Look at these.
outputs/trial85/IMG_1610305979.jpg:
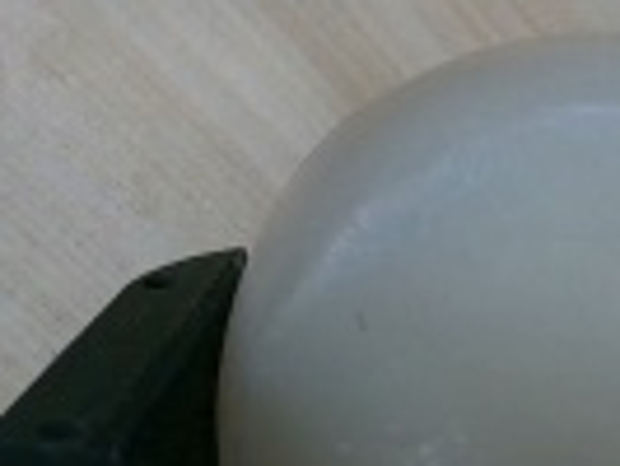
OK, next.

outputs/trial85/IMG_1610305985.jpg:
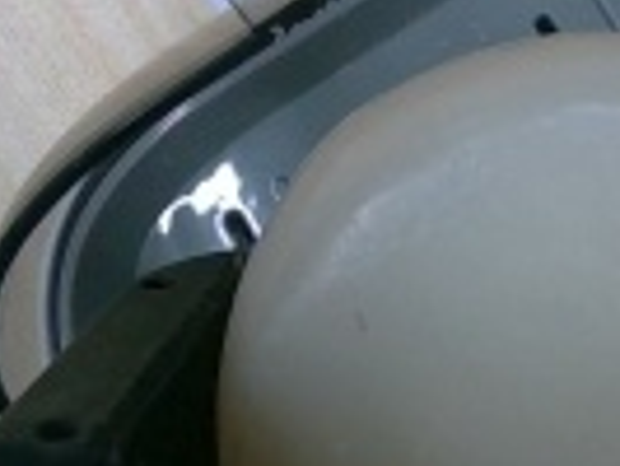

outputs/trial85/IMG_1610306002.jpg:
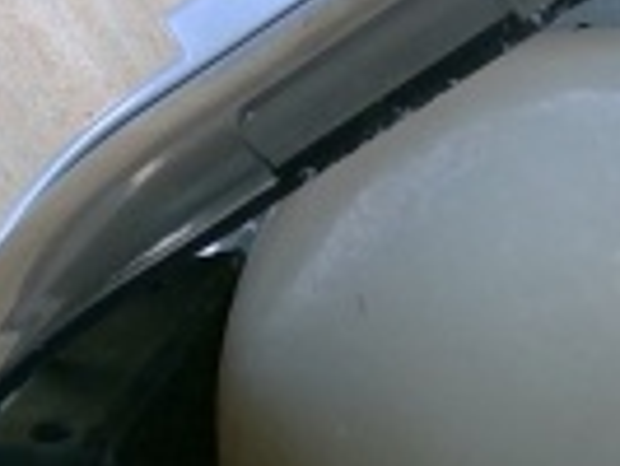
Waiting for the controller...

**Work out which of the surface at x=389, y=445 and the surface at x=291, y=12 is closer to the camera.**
That would be the surface at x=389, y=445.

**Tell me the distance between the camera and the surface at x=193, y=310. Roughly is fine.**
Close to 87 millimetres.

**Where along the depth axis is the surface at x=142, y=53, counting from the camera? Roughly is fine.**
143 millimetres, roughly.

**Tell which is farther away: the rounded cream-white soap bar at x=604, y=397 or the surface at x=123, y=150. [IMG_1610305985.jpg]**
The surface at x=123, y=150, by depth.

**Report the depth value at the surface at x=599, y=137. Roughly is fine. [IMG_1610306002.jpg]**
I'd say 71 millimetres.

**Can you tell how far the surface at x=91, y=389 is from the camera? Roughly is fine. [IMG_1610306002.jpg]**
I'd say 76 millimetres.

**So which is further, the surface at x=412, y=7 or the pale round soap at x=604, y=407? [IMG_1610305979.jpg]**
It's the surface at x=412, y=7.

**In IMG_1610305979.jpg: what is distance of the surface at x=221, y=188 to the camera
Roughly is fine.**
It's about 173 millimetres away.

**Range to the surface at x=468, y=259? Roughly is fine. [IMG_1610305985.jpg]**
Close to 73 millimetres.

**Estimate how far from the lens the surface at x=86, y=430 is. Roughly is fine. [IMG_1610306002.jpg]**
I'd say 70 millimetres.

